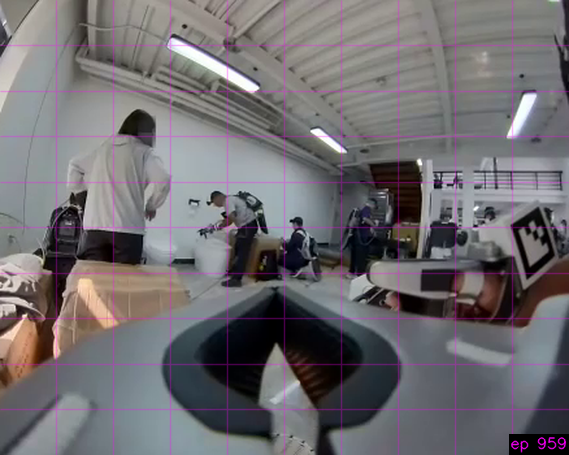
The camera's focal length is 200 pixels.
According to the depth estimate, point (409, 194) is 472 cm from the camera.
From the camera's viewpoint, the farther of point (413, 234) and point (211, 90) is point (413, 234).
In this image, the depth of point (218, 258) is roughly 271 cm.
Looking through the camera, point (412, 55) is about 138 cm away.
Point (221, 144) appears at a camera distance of 312 cm.
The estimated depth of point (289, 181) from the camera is 444 cm.
